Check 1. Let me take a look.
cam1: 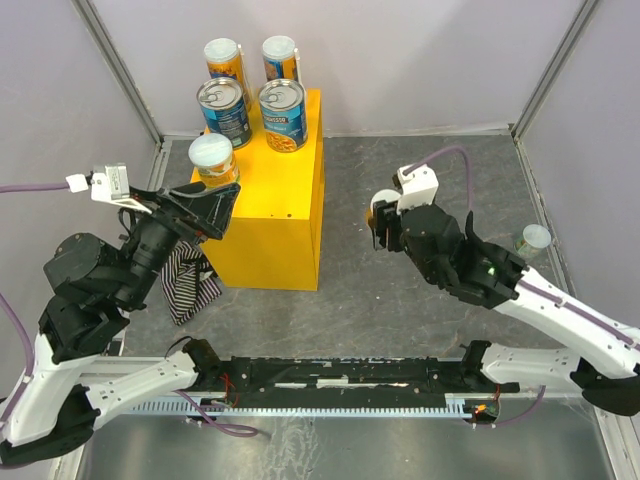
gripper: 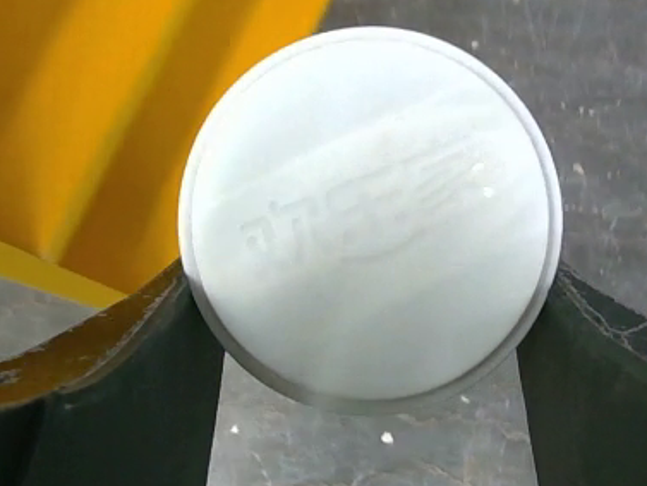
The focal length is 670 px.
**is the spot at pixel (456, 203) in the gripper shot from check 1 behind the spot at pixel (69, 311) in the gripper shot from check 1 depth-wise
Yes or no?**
no

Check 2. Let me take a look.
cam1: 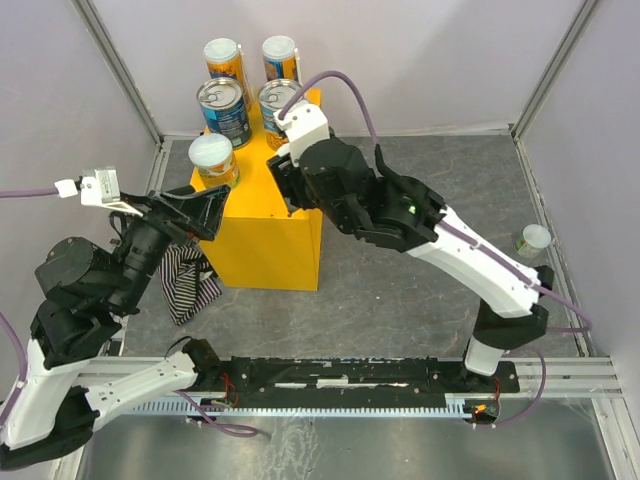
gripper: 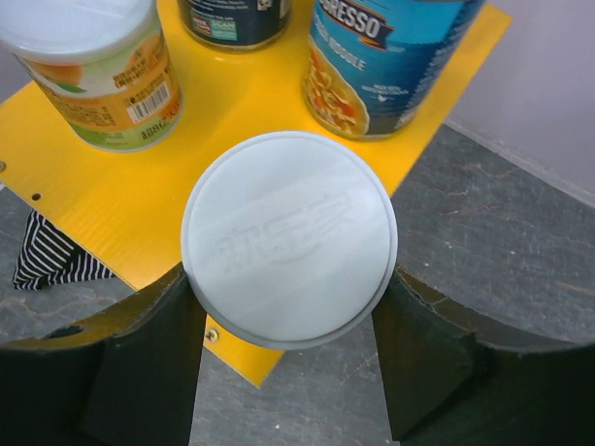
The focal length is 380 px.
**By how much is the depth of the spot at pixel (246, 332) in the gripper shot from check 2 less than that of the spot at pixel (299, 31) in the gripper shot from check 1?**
15.4 inches

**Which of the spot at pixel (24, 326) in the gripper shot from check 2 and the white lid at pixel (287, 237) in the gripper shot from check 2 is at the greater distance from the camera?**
the spot at pixel (24, 326) in the gripper shot from check 2

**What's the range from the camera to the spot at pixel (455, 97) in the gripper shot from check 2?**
10.9 inches

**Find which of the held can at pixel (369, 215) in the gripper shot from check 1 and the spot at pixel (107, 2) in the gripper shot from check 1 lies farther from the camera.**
the spot at pixel (107, 2) in the gripper shot from check 1

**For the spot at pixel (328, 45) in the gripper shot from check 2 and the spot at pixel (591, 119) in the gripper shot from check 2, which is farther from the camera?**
the spot at pixel (591, 119) in the gripper shot from check 2

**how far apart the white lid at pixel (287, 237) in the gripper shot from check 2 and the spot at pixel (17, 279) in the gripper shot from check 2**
21.7 inches

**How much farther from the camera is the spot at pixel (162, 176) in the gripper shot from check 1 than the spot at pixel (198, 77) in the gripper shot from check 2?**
8.6 inches

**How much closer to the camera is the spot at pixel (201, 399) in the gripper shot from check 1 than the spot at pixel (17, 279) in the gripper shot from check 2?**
15.1 inches

